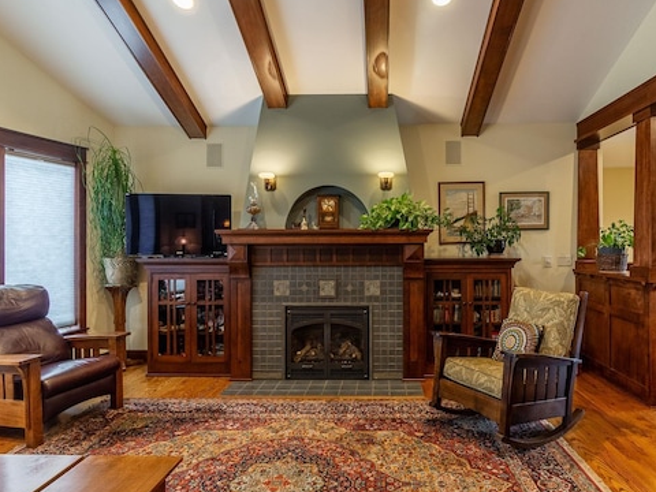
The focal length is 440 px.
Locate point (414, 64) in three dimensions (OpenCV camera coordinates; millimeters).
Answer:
(855, -1769, 4257)

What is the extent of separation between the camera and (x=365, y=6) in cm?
350

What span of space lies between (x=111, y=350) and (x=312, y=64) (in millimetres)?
3186

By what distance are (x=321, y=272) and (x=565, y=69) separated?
309cm

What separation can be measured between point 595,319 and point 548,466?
96.2 inches

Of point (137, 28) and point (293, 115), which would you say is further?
point (293, 115)

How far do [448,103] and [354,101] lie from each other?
3.35 feet

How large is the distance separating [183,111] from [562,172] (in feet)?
13.9

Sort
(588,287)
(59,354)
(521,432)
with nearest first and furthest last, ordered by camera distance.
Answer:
1. (521,432)
2. (59,354)
3. (588,287)

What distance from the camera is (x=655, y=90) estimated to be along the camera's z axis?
3402 millimetres

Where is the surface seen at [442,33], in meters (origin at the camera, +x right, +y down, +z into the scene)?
(1.03, -1.90, 3.87)

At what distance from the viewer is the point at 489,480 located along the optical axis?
2.43m

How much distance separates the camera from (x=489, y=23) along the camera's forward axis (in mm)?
3629

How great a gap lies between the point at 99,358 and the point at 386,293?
2512 millimetres

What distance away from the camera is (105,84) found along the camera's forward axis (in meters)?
4.70

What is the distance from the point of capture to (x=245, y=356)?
4425 millimetres

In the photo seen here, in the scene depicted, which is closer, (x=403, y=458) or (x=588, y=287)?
(x=403, y=458)

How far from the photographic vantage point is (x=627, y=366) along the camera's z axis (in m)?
3.81

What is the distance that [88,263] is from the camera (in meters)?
5.11

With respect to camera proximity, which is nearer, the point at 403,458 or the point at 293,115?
the point at 403,458

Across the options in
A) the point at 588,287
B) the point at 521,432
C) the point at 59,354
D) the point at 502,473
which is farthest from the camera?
the point at 588,287

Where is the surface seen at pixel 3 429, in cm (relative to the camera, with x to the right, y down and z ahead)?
(-236, 135, 348)

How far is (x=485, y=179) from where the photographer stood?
4.98 metres
